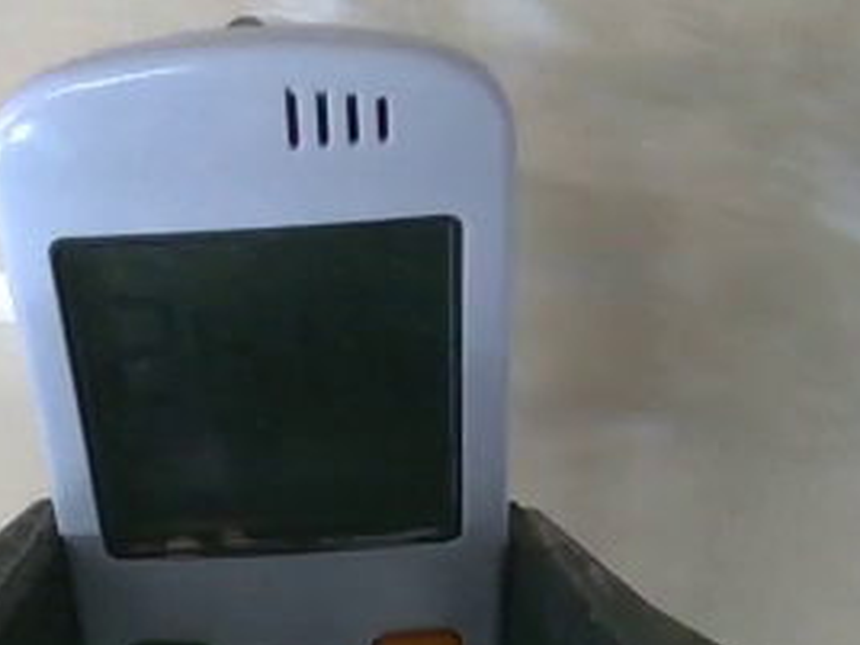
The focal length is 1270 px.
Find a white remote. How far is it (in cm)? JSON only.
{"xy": [258, 219], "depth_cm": 11.1}
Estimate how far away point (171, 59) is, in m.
0.11
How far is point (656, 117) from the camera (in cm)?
19.4
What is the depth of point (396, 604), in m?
0.13
